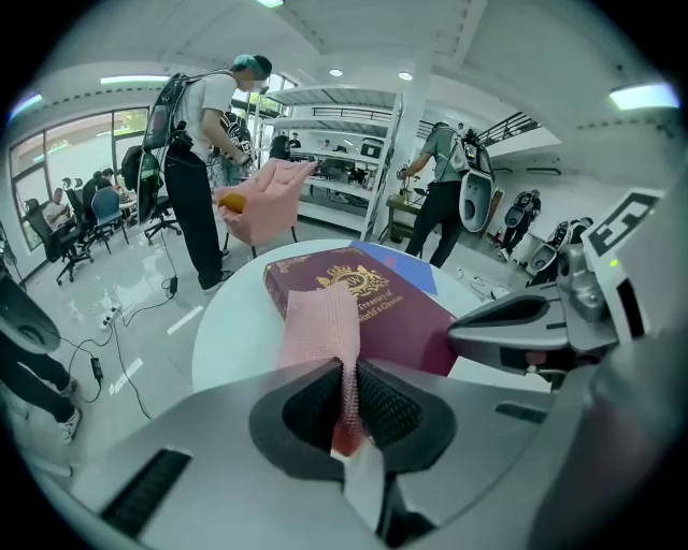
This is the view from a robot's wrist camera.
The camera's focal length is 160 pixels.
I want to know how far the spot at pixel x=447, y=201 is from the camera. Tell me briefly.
Depth: 43.7 inches.
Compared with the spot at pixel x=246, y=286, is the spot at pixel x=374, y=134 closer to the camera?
No.
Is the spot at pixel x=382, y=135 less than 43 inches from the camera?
No.
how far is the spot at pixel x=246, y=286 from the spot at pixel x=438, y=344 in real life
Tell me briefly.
Straight line: 10.3 inches.
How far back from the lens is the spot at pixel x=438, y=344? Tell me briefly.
Approximately 5.6 inches.
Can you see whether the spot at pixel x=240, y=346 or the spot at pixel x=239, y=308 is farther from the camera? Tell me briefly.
It's the spot at pixel x=239, y=308.
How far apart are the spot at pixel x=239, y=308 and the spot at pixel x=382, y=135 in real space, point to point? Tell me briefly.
Around 98.4 inches.
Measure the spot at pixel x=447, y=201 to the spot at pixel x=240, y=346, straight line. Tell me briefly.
Approximately 59.1 inches.
